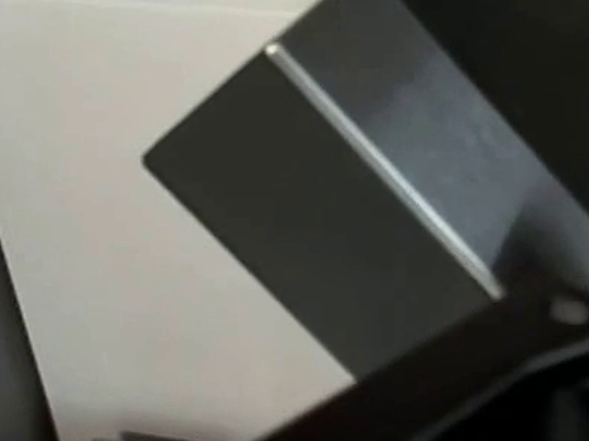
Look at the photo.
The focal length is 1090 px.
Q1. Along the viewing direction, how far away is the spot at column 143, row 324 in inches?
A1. Its depth is about 25.0 inches.

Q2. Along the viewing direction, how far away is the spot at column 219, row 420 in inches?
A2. Its depth is about 25.7 inches.

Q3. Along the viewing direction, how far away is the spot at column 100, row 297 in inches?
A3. Its depth is about 25.1 inches.

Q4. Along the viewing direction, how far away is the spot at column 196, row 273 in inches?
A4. Its depth is about 23.6 inches.

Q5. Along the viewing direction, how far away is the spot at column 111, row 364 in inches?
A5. Its depth is about 26.2 inches.

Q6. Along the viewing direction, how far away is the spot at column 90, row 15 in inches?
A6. Its depth is about 21.3 inches.

